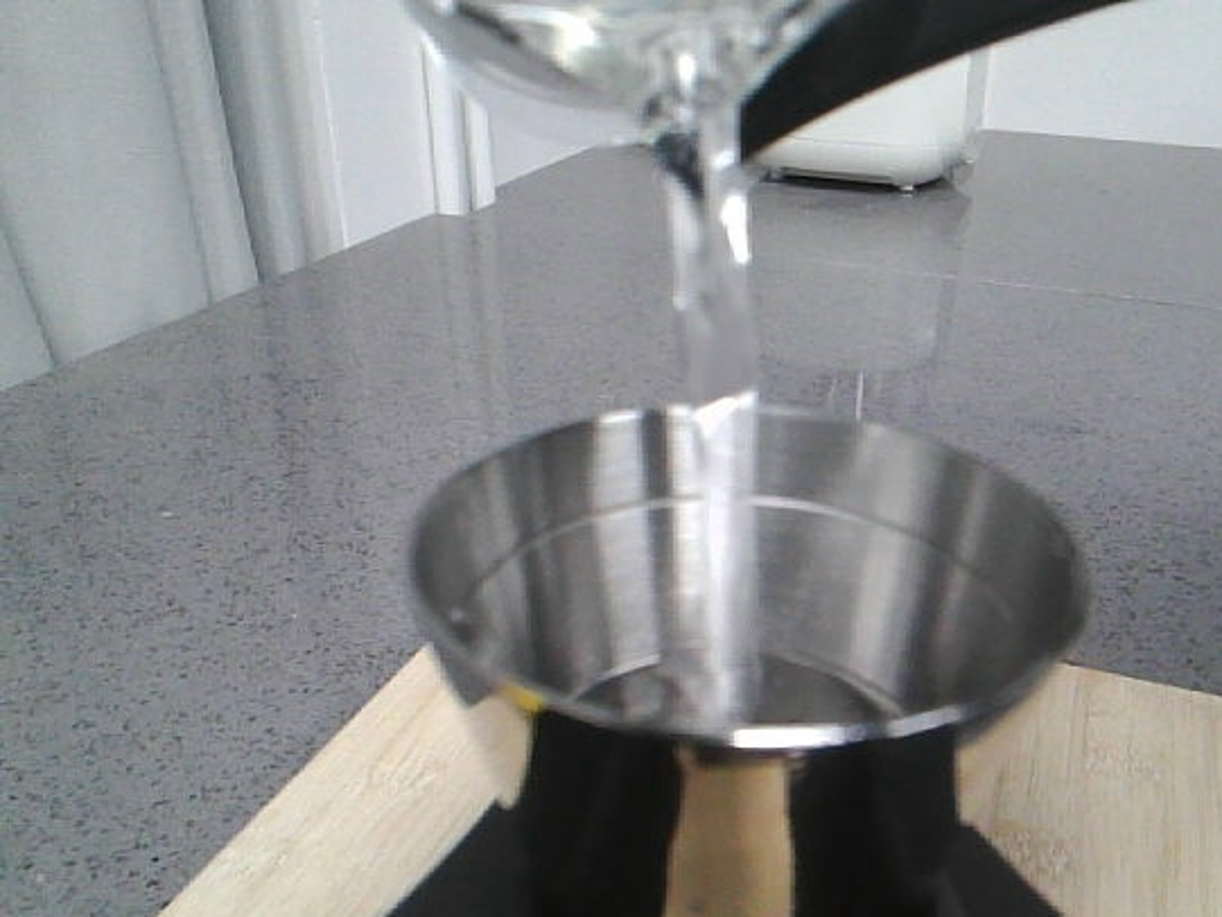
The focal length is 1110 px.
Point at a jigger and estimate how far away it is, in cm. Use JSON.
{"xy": [726, 875], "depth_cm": 6.4}
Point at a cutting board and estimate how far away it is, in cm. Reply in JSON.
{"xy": [1211, 834], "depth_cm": 28.9}
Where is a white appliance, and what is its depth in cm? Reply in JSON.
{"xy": [895, 136], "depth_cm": 95.0}
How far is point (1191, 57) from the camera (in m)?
1.167
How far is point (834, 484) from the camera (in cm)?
9.5
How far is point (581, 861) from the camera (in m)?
0.068
